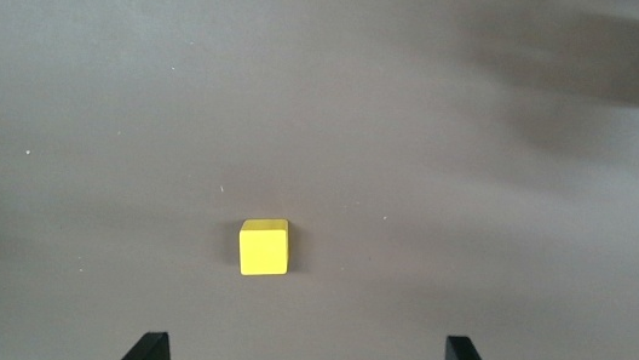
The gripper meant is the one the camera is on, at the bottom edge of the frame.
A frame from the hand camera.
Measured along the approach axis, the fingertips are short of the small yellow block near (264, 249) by 334 mm.
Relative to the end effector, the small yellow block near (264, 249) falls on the left.
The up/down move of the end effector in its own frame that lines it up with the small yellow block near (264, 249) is 57 mm down.
